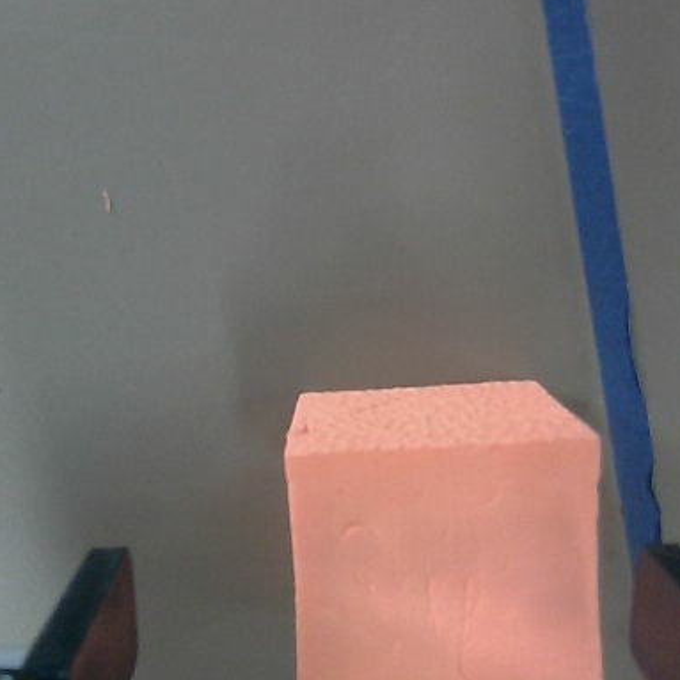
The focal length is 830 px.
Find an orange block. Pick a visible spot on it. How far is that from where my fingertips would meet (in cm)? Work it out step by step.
Where the fingertips would meet: at (381, 568), depth ≈ 15.9 cm
Orange block: at (444, 574), depth ≈ 15.6 cm
Forward = object depth - fingertip depth = 15.6 - 15.9 = -0.3 cm
Right of the fingertips ≈ 1.2 cm
Down from the fingertips ≈ 0.0 cm
Straight-line distance = √(forward² + right² + down²) = √((-0.3)² + 1.2² + 0.0²) = 1.2 cm
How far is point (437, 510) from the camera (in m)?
0.154
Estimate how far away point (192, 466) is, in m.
0.217
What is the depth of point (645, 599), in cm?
13.9
